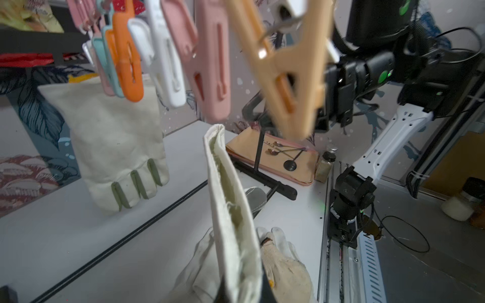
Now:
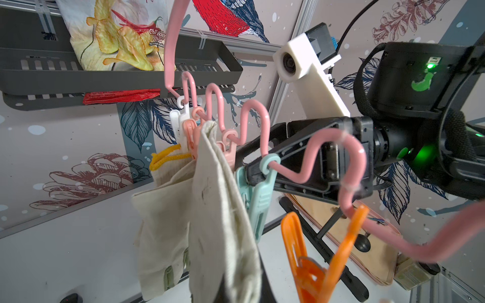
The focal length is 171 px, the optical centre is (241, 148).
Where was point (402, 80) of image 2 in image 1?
moved
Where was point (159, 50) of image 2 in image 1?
[40, 17]
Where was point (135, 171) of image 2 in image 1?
[58, 172]
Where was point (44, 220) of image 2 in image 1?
out of view
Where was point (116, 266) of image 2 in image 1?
[54, 253]
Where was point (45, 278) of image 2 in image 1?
out of view
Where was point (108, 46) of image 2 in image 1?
out of view
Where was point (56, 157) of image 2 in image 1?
out of view
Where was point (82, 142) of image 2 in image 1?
out of view
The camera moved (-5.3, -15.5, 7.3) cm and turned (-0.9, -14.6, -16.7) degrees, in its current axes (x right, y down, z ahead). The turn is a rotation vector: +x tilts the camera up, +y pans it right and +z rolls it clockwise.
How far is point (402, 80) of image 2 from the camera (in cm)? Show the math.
Same point in image 1: it moved, so can't triangulate
Depth ≈ 15.7 cm
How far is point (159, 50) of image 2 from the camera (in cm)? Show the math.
Same point in image 1: (40, 17)
Lens distortion: small, but non-square pixels can throw off triangulation
Depth ≈ 32.9 cm
